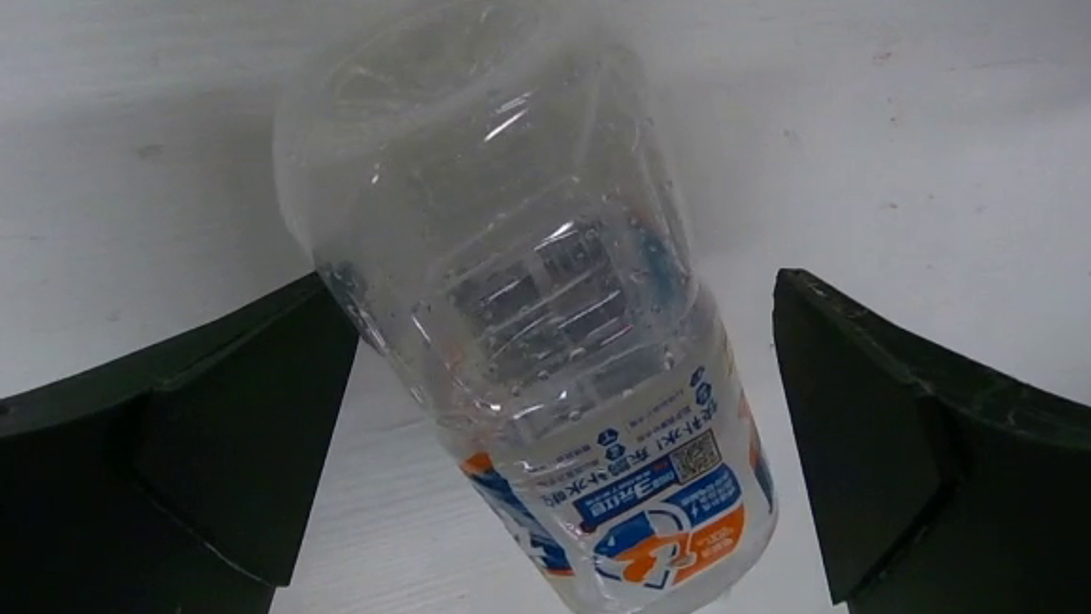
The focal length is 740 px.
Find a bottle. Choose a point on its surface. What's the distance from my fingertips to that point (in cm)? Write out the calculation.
Where the fingertips would meet: pixel (563, 283), depth ≈ 14.9 cm
Bottle: pixel (550, 384), depth ≈ 14.2 cm
Forward = object depth − fingertip depth = 14.2 − 14.9 = -0.7 cm
Right of the fingertips ≈ -0.2 cm
Down from the fingertips ≈ 1.9 cm
Straight-line distance = √(forward² + right² + down²) = √((-0.7)² + (-0.2)² + 1.9²) = 2.0 cm
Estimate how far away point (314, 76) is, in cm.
15.8
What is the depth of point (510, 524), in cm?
16.0
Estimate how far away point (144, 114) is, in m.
0.151
